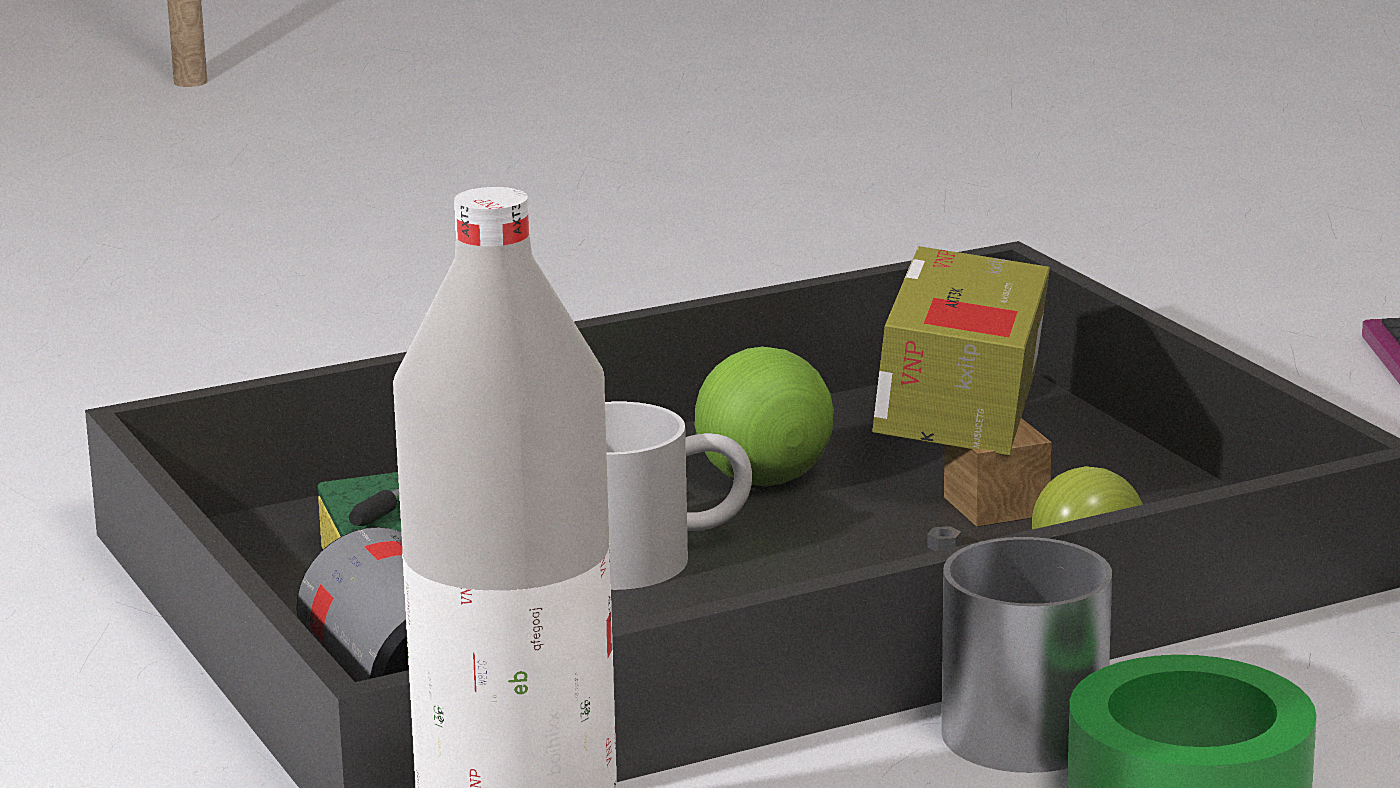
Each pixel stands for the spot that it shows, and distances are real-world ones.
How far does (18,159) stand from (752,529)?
0.932 metres

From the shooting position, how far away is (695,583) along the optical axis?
1.657 m

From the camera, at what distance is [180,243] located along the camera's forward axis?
2222 mm

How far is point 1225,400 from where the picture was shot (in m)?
1.758

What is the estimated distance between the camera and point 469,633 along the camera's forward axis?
51.13 inches

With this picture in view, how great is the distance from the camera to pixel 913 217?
224.9cm

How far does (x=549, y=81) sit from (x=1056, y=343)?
81.1 centimetres

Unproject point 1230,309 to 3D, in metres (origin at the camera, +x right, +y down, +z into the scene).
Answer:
(0.349, -0.056, 2.054)

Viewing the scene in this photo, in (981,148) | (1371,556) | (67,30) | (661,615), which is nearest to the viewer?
(661,615)

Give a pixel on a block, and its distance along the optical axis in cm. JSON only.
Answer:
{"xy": [998, 478], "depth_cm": 171.5}

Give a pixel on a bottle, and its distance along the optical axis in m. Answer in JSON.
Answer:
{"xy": [505, 522], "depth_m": 1.278}

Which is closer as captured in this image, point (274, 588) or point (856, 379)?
point (274, 588)

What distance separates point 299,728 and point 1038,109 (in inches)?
48.07

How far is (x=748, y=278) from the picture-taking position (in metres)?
2.129

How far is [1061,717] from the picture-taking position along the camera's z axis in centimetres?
145.2

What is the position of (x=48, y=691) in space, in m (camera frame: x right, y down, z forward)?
(-0.325, 0.148, 1.557)

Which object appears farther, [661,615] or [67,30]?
[67,30]

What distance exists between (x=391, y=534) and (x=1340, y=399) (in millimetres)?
652

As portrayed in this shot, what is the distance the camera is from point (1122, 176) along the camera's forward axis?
233.3 cm
